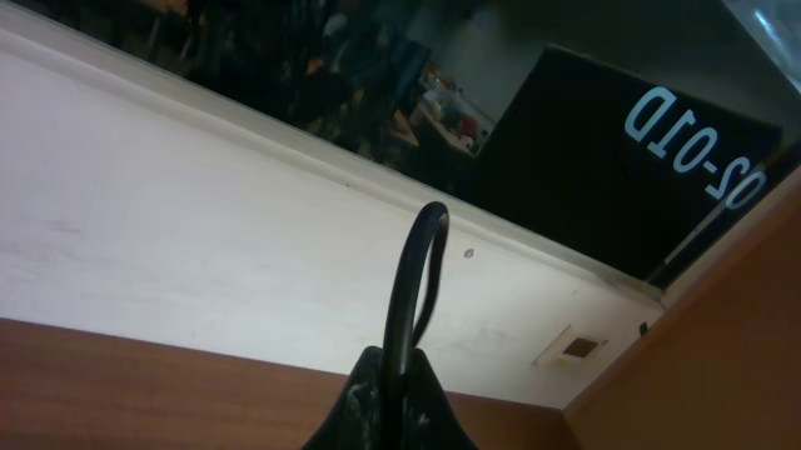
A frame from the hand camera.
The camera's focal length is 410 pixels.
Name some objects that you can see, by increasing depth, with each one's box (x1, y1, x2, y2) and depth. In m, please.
1. glass window: [18, 0, 801, 288]; 0.698 m
2. black sign panel: [464, 49, 787, 288]; 0.729 m

